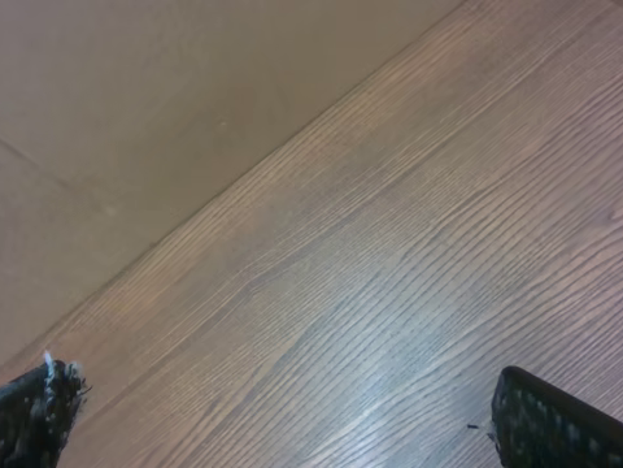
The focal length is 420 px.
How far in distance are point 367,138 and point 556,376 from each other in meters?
0.378

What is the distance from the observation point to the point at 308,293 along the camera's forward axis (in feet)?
1.828

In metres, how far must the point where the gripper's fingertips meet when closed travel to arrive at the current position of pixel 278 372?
0.457

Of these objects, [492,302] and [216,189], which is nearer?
[492,302]

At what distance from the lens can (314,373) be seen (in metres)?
0.516

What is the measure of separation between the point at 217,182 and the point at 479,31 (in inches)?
17.96

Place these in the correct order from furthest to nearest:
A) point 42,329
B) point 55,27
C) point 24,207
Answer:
1. point 42,329
2. point 24,207
3. point 55,27

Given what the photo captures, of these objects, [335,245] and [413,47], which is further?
[413,47]

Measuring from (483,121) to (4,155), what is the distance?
0.584 meters

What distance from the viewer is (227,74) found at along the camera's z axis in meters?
0.514

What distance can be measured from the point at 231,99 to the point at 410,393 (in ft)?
1.380

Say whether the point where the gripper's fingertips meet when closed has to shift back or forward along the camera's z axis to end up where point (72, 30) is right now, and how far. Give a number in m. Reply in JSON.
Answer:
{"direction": "forward", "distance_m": 0.285}

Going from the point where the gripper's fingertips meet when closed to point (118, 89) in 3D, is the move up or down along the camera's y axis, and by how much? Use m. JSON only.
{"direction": "up", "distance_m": 0.192}

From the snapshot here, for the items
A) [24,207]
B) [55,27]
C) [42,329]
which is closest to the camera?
[55,27]

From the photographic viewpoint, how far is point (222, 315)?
57.6 cm

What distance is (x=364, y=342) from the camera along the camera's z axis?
51.6 cm

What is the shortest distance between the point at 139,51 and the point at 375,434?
1.603 feet

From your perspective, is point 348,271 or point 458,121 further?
point 458,121

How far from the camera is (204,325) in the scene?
0.577 metres

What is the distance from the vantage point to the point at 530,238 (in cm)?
51.3

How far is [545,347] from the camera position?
0.467m

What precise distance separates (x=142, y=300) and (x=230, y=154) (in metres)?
0.255

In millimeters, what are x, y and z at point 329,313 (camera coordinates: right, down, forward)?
(22, 102, 540)

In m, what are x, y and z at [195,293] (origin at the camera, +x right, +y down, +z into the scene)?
(-0.168, 0.085, 0.600)

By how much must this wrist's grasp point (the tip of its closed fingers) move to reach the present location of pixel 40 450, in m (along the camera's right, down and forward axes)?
(-0.047, 0.007, -0.017)

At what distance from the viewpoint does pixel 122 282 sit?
63.8 centimetres

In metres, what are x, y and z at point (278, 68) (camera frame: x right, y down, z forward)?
(-0.044, -0.218, 0.553)
